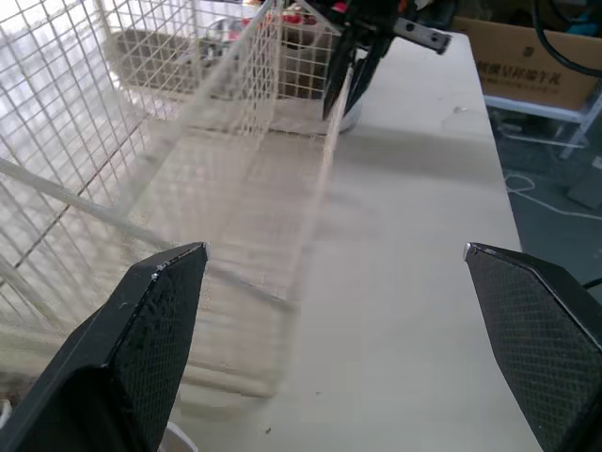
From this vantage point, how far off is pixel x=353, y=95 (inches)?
12.3

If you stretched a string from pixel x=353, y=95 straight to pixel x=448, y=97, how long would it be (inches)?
7.7

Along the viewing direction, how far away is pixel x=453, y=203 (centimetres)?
32.3

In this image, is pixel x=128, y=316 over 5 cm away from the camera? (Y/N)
Y

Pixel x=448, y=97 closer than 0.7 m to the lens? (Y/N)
Y

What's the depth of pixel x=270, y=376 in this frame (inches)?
8.3

